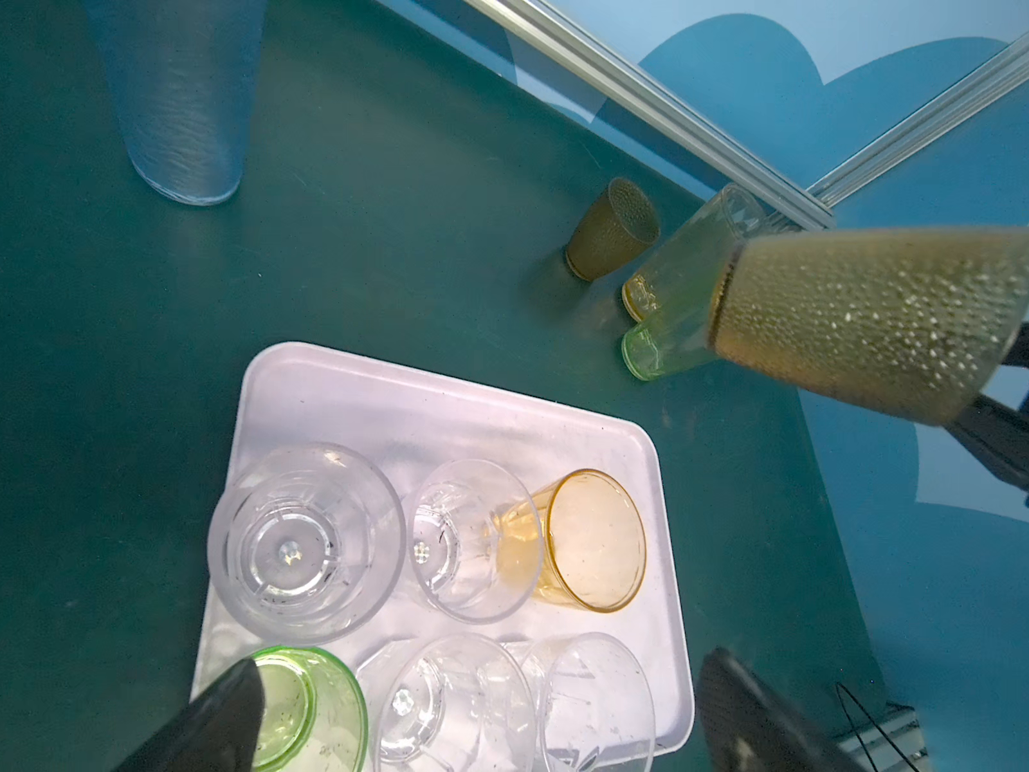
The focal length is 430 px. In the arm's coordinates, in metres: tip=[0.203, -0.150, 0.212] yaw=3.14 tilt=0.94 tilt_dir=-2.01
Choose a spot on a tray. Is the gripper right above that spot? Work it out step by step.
Tray: at (416, 419)
Spot straight below the gripper: (342, 640)
Gap right in the image ≈ 0.062 m
Gap up in the image ≈ 0.133 m
Image right, in the arm's axes = (cos(yaw), sin(yaw)) = (cos(3.14), sin(3.14)) = (-1.000, 0.002)
Image up, in the arm's axes = (-sin(yaw), cos(yaw)) = (-0.002, -1.000)
Move = gap right · image right + gap up · image up = 0.062 · (-1.000, 0.002) + 0.133 · (-0.002, -1.000) = (-0.062, -0.133) m
Goal = tip + move = (0.203, -0.150) + (-0.062, -0.133) = (0.141, -0.283) m
Length of the move = √((-0.062)² + (-0.133)²) = 0.147 m
Lined up (within 0.02 m)? 0.147 ≥ 0.02, so no
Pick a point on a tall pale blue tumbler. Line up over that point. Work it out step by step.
Tall pale blue tumbler: at (180, 49)
Spot straight below the gripper: (342, 640)
Gap right in the image ≈ -0.104 m
Gap up in the image ≈ 0.245 m
Image right, in the arm's axes = (cos(yaw), sin(yaw)) = (cos(3.14), sin(3.14)) = (-1.000, 0.002)
Image up, in the arm's axes = (-sin(yaw), cos(yaw)) = (-0.002, -1.000)
Move = gap right · image right + gap up · image up = -0.104 · (-1.000, 0.002) + 0.245 · (-0.002, -1.000) = (0.104, -0.245) m
Goal = tip + move = (0.203, -0.150) + (0.104, -0.245) = (0.307, -0.395) m
Length of the move = √(0.104² + (-0.245)²) = 0.266 m
Lined up already (within 0.02 m)? 0.266 ≥ 0.02, so no
